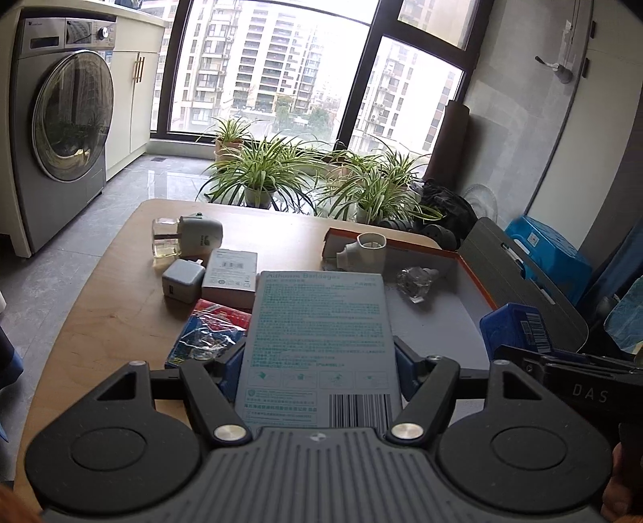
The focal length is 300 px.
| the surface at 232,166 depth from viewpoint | 4.2 ft |
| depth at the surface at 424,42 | 4.6 ft |
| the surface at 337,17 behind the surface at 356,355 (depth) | 3.9 ft |
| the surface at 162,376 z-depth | 0.3 ft |
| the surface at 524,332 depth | 0.6 ft |
